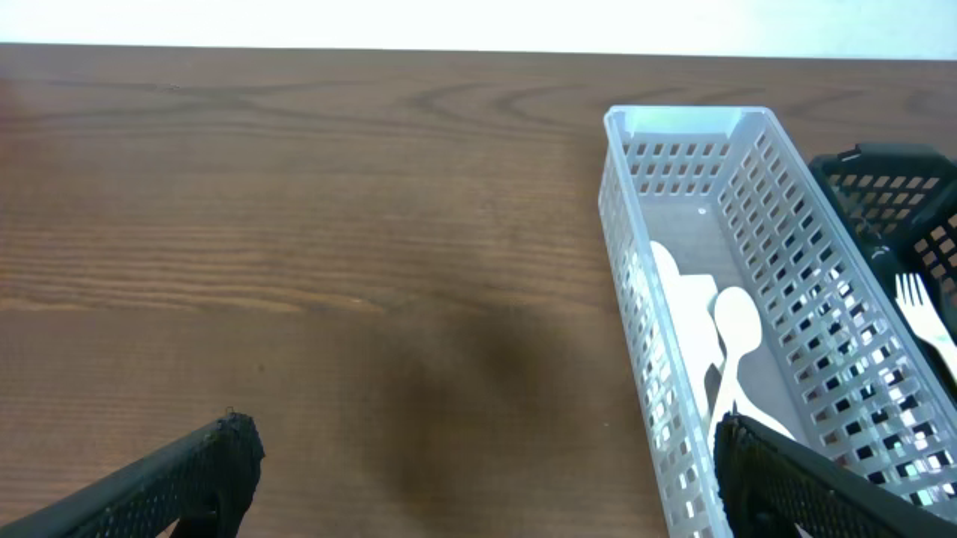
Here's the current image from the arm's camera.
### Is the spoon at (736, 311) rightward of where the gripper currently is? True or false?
True.

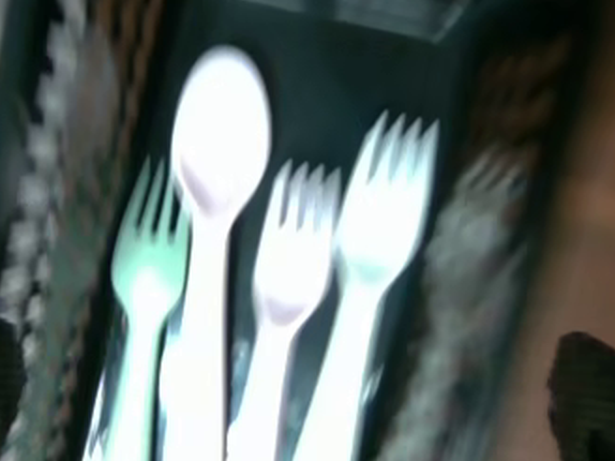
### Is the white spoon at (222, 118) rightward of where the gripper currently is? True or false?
False.

